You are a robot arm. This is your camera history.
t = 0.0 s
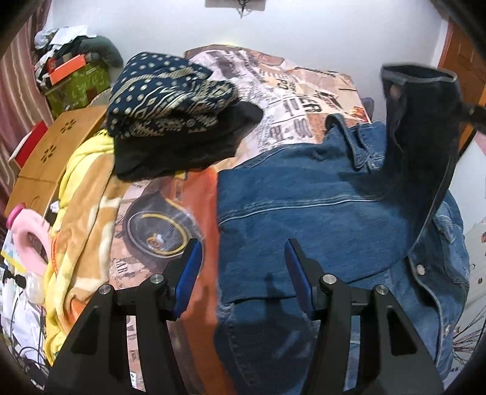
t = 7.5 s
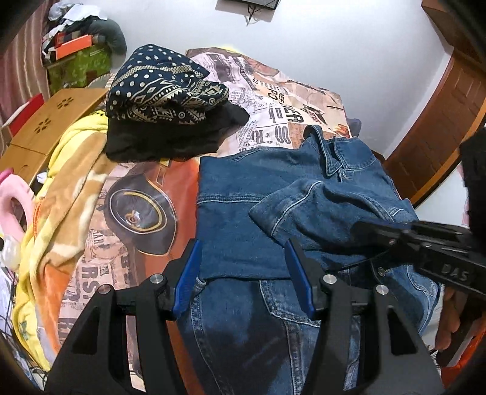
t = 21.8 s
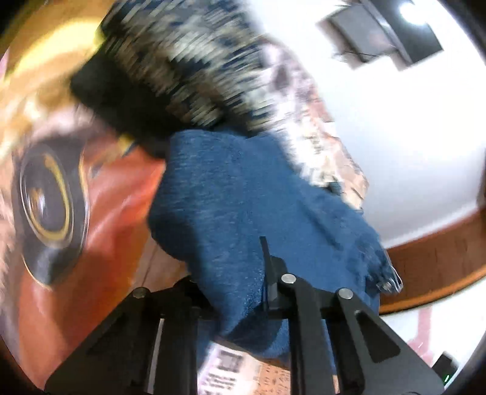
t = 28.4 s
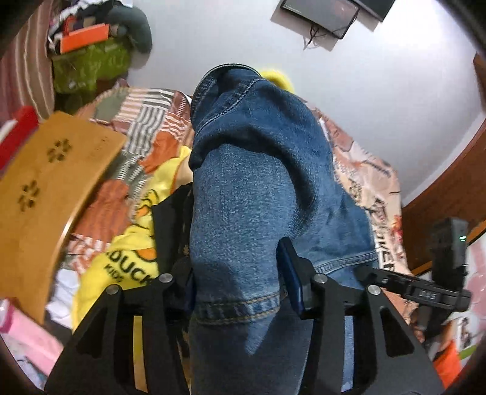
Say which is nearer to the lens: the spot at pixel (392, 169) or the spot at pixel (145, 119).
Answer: It looks like the spot at pixel (145, 119) is nearer.
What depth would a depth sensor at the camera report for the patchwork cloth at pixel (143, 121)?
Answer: Estimated at 49.8 centimetres.
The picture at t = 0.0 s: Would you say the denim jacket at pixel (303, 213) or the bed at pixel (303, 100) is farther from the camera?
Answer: The bed, by depth.
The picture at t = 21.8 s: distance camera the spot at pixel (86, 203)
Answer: That's 12.2 centimetres.
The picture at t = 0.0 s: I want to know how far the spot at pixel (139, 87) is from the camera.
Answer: It's 19.7 centimetres away.
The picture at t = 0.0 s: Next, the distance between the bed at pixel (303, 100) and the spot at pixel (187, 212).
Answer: I'd say 33.6 centimetres.
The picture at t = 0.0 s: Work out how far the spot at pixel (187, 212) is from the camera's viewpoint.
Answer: Somewhere near 26.7 centimetres.
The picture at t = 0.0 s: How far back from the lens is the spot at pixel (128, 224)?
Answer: 24.1 centimetres or so.
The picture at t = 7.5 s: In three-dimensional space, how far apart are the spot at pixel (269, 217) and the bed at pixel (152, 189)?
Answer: 19.2 centimetres
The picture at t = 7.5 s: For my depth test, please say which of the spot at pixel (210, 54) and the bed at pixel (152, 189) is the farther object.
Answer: That would be the spot at pixel (210, 54).
